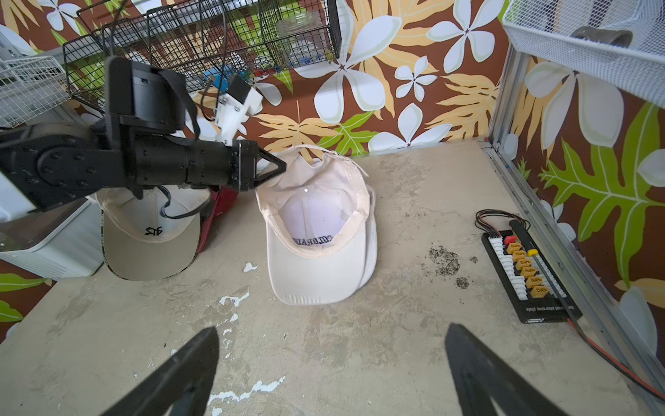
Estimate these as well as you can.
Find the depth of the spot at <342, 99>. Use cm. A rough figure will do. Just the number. 61
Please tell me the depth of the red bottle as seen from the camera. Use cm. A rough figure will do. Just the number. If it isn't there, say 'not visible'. not visible
